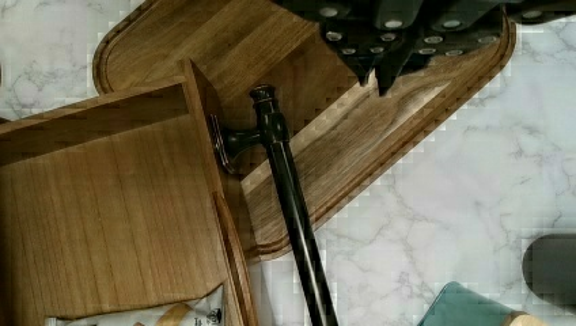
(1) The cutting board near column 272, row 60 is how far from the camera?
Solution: 0.459 m
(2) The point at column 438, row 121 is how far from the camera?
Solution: 0.445 m
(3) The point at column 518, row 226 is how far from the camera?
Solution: 0.430 m
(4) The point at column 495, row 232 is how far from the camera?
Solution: 0.431 m
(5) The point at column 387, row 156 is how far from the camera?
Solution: 0.441 m
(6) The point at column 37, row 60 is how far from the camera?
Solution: 0.482 m
